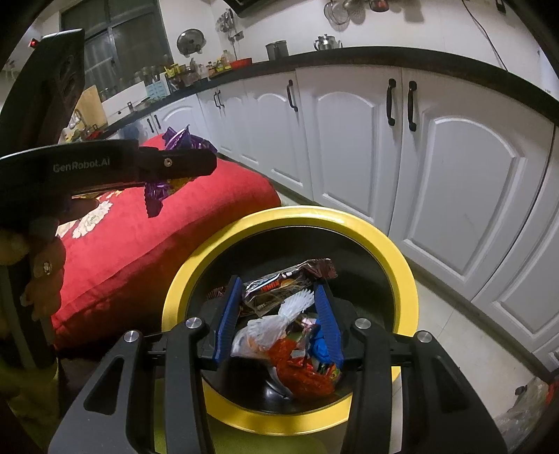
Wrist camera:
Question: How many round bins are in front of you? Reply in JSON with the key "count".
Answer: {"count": 1}

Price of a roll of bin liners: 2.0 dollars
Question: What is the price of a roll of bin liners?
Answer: 2.0 dollars

Question: What is the depth value of the yellow-rimmed bin located at column 402, row 265?
Answer: Around 7.6 inches

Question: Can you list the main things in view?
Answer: Gripper, wrappers, bin, cupboards, countertop, red cloth, tiled floor

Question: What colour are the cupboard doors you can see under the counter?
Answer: The cupboard doors are white.

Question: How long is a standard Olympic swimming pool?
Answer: 50 metres

